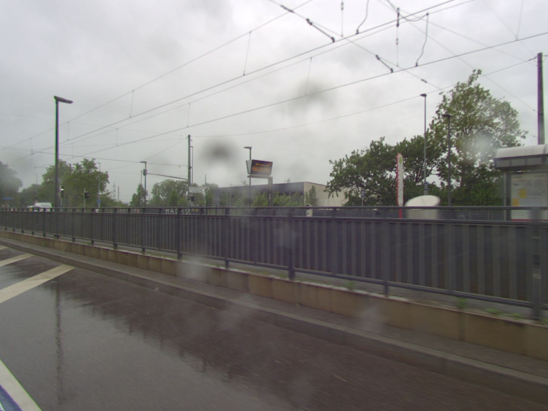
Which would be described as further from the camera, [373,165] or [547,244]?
[373,165]

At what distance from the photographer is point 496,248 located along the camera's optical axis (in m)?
3.39

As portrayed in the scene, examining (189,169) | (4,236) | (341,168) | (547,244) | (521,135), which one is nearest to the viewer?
(547,244)

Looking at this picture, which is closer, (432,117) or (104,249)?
(104,249)

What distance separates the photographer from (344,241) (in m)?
4.50

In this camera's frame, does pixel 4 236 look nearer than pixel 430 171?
Yes

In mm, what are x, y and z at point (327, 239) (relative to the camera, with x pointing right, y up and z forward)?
(678, -417, 4699)

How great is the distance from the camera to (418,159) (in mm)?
32245

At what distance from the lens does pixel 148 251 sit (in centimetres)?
831

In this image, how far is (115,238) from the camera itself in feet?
29.8

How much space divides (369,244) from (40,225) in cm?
1293

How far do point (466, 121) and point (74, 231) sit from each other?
26809mm

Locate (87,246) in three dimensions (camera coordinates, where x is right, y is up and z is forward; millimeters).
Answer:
(-4882, -1047, 9982)

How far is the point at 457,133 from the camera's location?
90.2 ft

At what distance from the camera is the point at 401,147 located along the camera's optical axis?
31755 millimetres

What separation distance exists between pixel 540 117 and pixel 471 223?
15.9m

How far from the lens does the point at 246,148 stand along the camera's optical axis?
23.0m

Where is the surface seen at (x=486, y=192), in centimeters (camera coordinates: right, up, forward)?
(1516, 90, 2623)

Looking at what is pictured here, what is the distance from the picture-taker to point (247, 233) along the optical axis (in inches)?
228

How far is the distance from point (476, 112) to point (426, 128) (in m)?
4.27

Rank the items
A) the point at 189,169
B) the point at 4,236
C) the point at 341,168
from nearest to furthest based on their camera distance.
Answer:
1. the point at 4,236
2. the point at 341,168
3. the point at 189,169

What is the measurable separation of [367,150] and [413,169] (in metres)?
4.97

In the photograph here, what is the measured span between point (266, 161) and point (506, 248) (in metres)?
18.4
